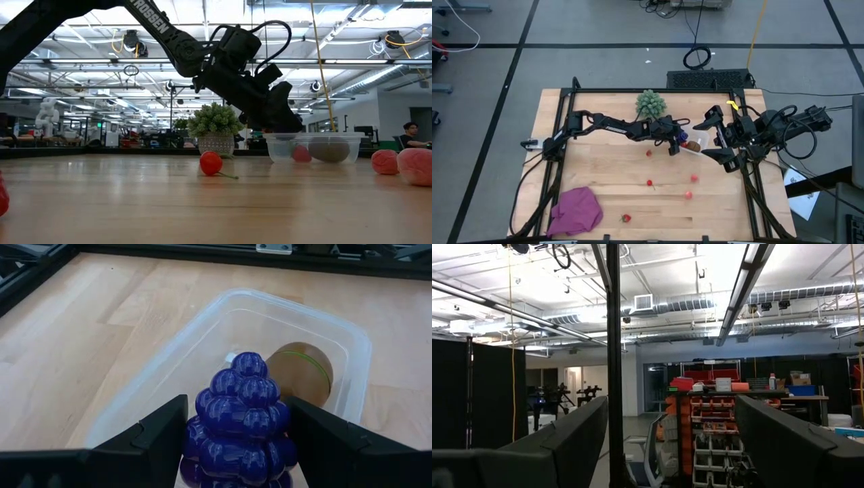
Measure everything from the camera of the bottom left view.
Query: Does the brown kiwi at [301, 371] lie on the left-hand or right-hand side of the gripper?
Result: right
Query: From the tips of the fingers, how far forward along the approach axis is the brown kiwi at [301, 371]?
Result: 4.1 centimeters
